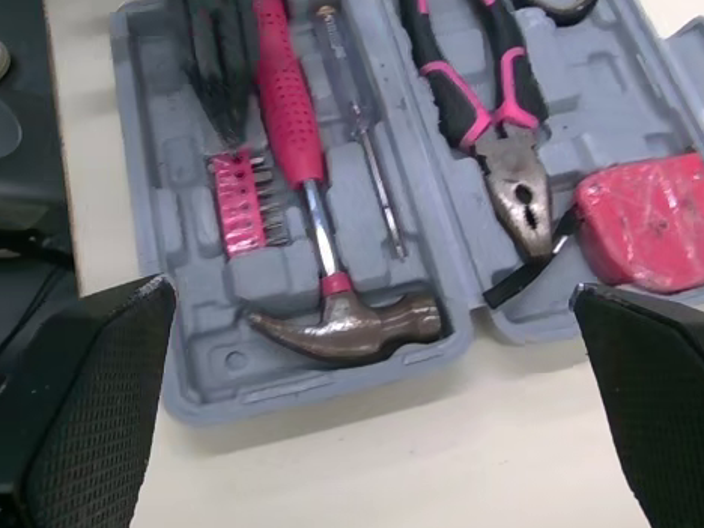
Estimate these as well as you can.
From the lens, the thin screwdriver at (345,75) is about 26.6 cm away.
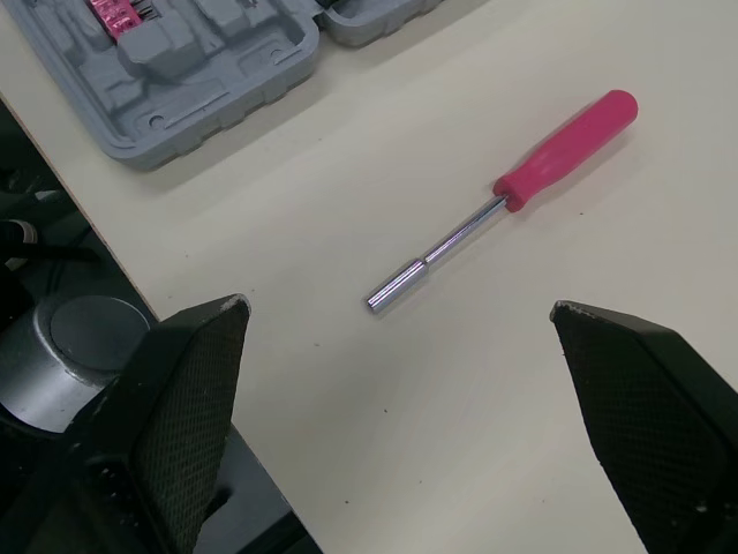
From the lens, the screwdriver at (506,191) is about 22.2 cm away.
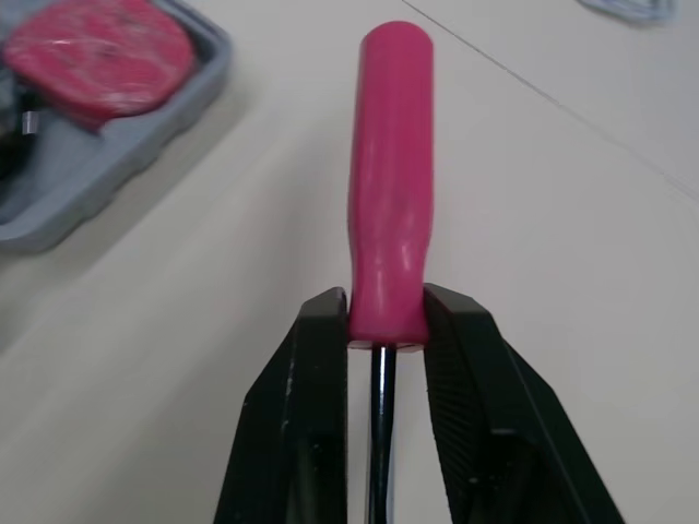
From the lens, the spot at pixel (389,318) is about 9.1 cm away.
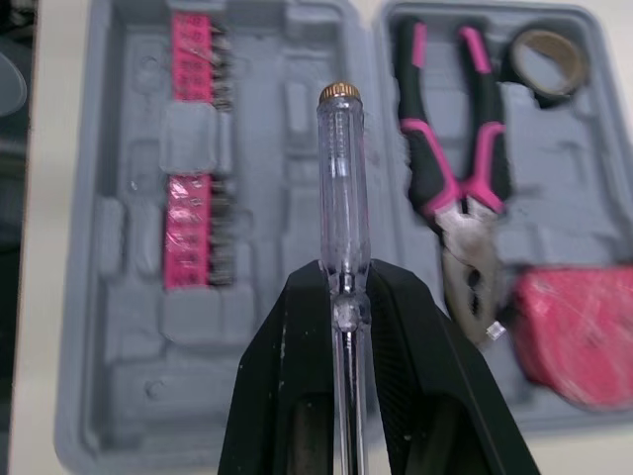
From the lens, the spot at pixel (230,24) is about 18.1 cm away.
